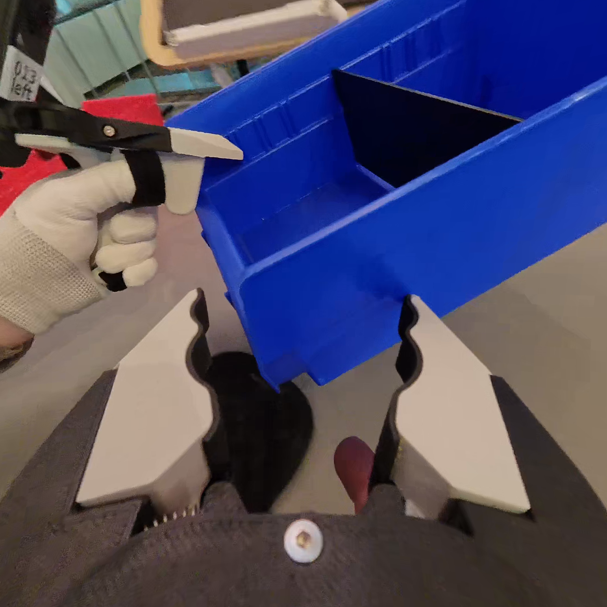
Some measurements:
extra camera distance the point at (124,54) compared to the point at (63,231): 170.9 inches
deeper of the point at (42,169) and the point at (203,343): the point at (42,169)
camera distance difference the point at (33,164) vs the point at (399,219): 17.9 inches
